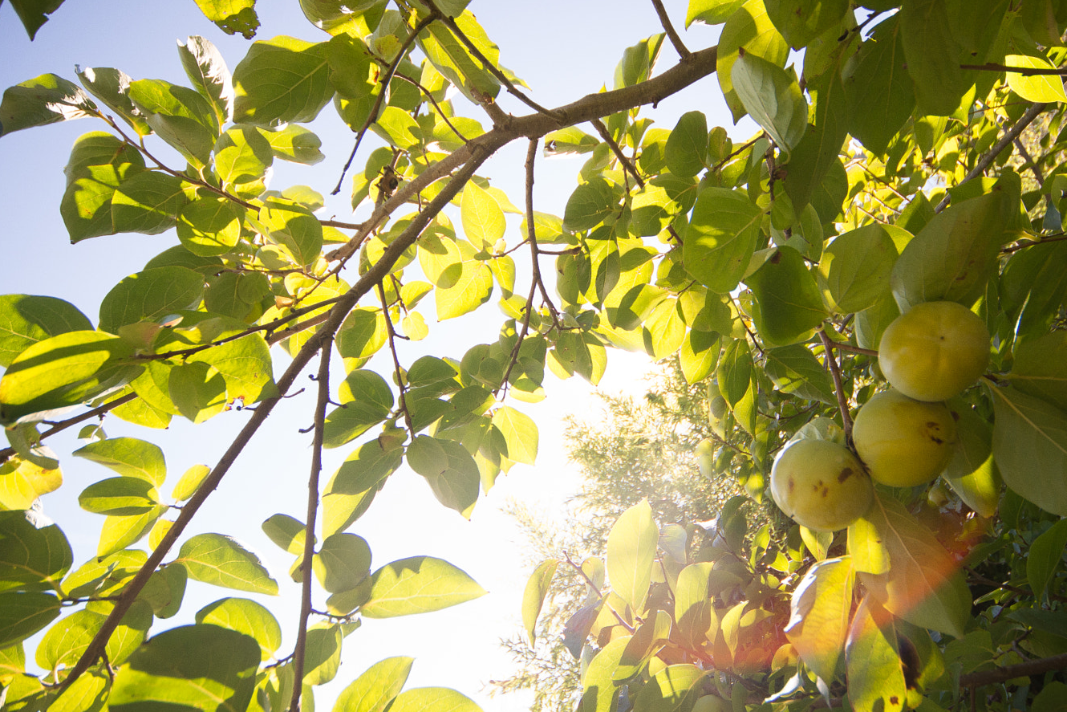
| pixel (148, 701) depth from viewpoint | 374 mm |
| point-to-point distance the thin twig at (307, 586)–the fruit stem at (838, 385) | 347 mm |
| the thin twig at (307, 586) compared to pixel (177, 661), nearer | pixel (177, 661) |
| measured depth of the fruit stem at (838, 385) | 385 mm |
